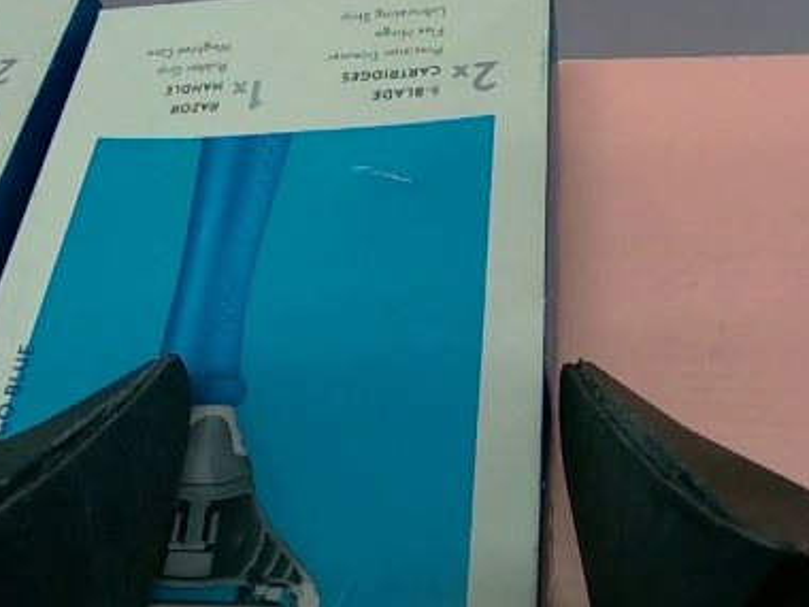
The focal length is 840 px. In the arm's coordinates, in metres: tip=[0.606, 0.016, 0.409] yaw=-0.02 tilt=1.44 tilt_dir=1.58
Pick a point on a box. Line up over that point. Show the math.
Box: at (292, 188)
Where the gripper would land: (376, 374)
Offset right in the picture ≈ -0.017 m
Offset up in the picture ≈ 0.038 m
Picture right, in the arm's axes = (cos(yaw), sin(yaw)) = (cos(-0.02), sin(-0.02)) = (1.000, -0.020)
Picture up, in the arm's axes = (-sin(yaw), cos(yaw)) = (0.020, 1.000)
Move = offset right × picture right + offset up × picture up = -0.017 × (1.000, -0.020) + 0.038 × (0.020, 1.000) = (-0.016, 0.038) m
Target = tip + move = (0.606, 0.016) + (-0.016, 0.038) = (0.590, 0.054) m
Distance to move = √((-0.016)² + 0.038²) = 0.041 m
Lined up to begin with (within 0.02 m)? 0.041 ≥ 0.02, so no
